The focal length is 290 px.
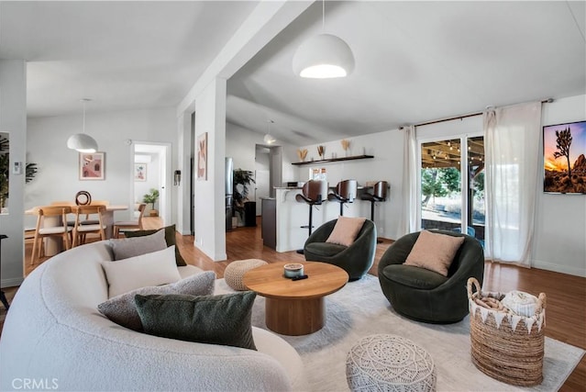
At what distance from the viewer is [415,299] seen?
241cm

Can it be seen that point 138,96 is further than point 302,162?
No

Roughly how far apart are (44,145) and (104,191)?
55.3 inches

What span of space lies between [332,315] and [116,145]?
20.9 ft

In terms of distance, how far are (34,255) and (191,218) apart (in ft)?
9.99

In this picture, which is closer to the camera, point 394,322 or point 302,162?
point 394,322

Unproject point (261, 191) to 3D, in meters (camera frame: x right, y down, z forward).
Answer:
(-1.07, -0.16, 9.80)

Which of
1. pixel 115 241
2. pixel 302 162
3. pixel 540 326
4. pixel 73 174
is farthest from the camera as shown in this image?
pixel 302 162

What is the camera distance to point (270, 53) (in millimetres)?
4143

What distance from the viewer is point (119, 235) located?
19.8 ft

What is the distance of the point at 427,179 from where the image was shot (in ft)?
18.8

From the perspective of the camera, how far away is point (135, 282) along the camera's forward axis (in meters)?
1.88

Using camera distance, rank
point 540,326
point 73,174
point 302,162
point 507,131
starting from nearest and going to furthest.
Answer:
point 540,326, point 507,131, point 73,174, point 302,162

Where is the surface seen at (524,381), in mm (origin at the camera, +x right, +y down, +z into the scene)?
(1380, 1106, 1713)

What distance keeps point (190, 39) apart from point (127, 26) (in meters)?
0.77

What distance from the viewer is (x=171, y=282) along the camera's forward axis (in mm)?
2051

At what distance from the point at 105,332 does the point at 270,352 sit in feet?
2.45

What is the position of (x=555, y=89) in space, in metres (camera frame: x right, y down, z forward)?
(3.43, -1.39, 3.75)

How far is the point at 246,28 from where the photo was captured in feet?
10.9

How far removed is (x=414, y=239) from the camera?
298 centimetres

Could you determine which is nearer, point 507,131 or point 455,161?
point 507,131

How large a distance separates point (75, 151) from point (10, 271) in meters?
3.67

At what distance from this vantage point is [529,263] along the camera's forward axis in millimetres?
4182
